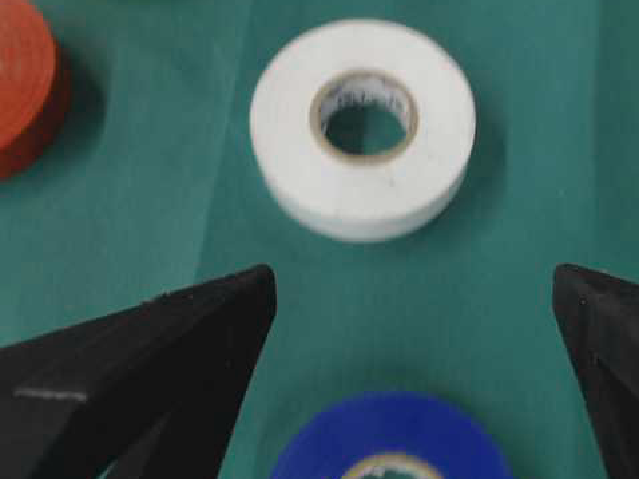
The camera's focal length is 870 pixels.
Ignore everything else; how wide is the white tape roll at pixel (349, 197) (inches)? Approx. 3 in
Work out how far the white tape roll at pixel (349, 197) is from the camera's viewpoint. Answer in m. Approx. 0.28 m
